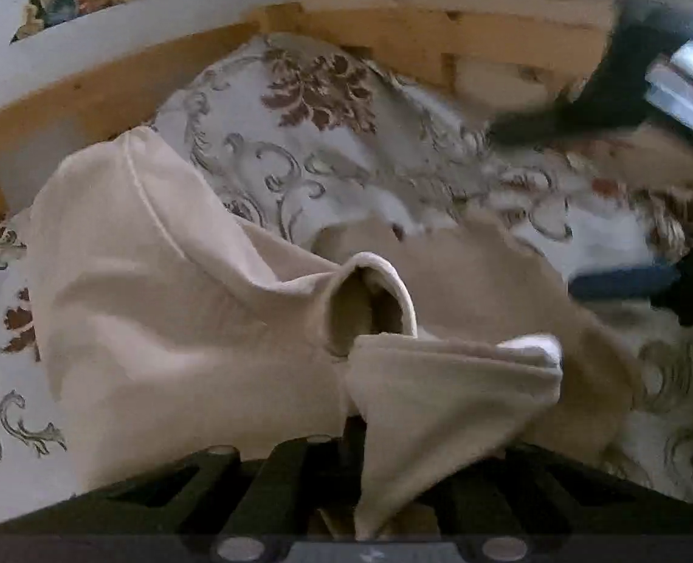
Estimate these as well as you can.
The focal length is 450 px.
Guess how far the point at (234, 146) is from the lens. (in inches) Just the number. 19.5
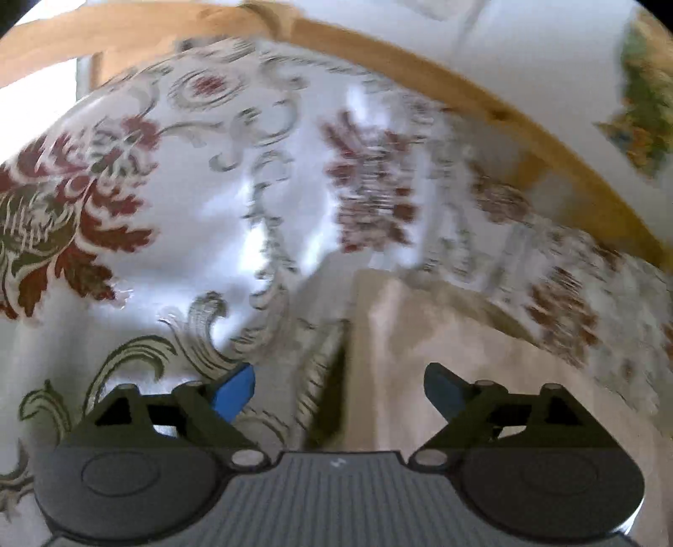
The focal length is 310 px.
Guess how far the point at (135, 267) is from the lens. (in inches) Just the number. 5.4
